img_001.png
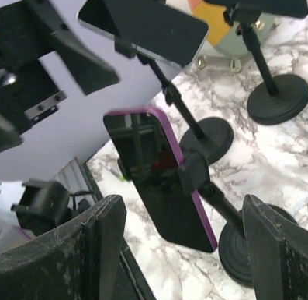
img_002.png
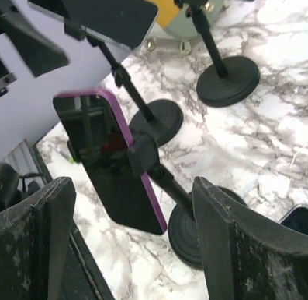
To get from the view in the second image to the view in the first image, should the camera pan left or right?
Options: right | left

left

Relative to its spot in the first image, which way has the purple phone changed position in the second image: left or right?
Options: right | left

left

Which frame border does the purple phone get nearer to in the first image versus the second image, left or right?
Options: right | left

right

